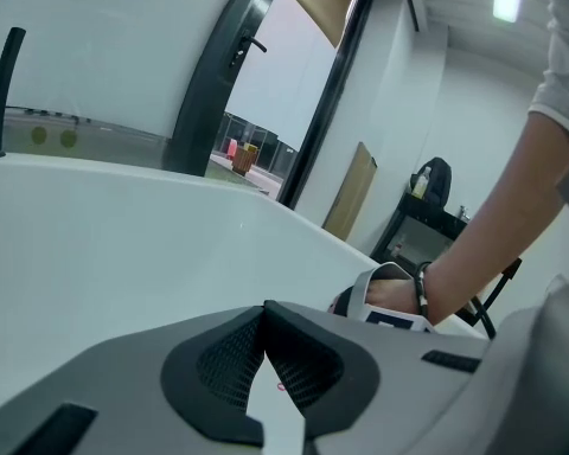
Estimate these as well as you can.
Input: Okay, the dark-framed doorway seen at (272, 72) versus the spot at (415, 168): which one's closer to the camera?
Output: the dark-framed doorway seen at (272, 72)
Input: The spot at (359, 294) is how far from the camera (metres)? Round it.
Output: 0.21 metres
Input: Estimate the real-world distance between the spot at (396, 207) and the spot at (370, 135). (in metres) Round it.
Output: 0.62 metres
